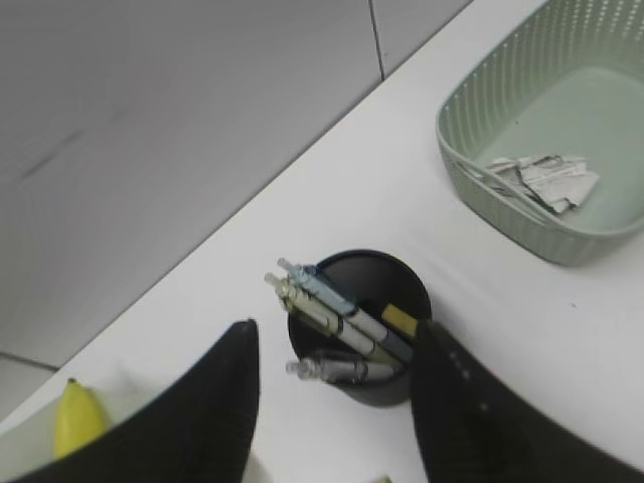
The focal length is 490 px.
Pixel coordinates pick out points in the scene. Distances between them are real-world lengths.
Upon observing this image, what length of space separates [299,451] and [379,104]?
0.30 meters

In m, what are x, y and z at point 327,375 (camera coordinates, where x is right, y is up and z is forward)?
(0.003, -0.082, 0.265)

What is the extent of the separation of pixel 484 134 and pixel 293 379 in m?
0.24

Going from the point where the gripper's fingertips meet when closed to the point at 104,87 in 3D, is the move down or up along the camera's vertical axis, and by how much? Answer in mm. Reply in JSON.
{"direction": "up", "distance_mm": 116}

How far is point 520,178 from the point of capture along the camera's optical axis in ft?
1.22

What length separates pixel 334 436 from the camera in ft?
1.13

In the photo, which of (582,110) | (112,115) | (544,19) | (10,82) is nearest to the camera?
(10,82)

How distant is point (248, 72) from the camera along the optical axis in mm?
359

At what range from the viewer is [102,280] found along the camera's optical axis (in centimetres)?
39.2

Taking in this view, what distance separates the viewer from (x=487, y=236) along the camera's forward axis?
1.247ft

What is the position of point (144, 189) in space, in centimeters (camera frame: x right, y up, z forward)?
(-13.0, 2.4, 36.3)

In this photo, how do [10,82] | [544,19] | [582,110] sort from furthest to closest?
[582,110]
[544,19]
[10,82]

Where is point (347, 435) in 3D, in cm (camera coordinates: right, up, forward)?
(1.8, -14.7, 34.4)

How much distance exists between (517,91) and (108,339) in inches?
15.52

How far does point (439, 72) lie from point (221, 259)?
0.854 feet

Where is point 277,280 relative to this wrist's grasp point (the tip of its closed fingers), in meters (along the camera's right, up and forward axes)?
(-0.028, 0.003, 0.162)

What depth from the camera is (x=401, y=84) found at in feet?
1.52

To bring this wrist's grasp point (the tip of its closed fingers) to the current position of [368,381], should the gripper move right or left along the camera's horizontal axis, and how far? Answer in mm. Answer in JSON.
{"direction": "right", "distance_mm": 23}

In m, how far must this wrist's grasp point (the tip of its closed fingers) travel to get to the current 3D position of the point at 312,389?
0.26

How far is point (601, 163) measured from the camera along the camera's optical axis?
0.38m

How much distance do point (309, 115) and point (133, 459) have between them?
15.35 inches

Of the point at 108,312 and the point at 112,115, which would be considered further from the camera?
the point at 108,312

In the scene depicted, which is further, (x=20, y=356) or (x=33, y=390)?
(x=33, y=390)

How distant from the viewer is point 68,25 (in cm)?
26.2

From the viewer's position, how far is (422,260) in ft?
1.26

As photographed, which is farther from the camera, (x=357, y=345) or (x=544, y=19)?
(x=544, y=19)

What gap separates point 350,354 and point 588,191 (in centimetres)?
21.2
